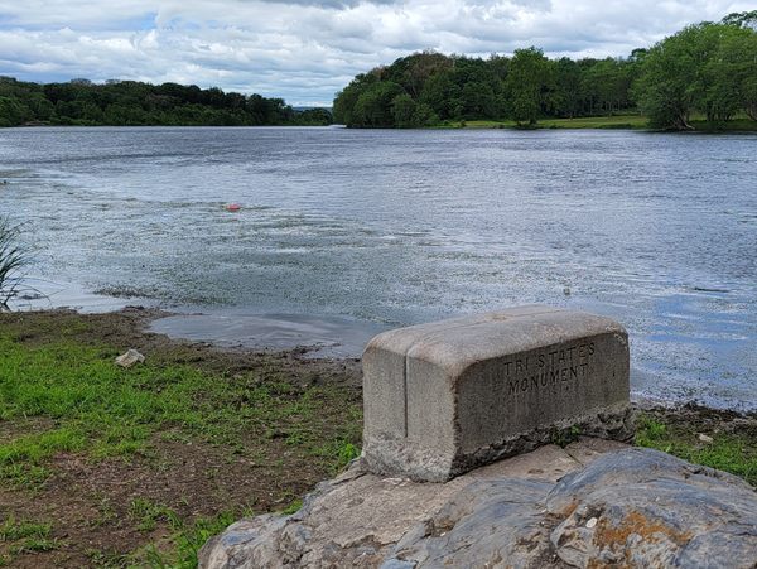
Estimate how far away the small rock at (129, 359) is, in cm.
1042.2
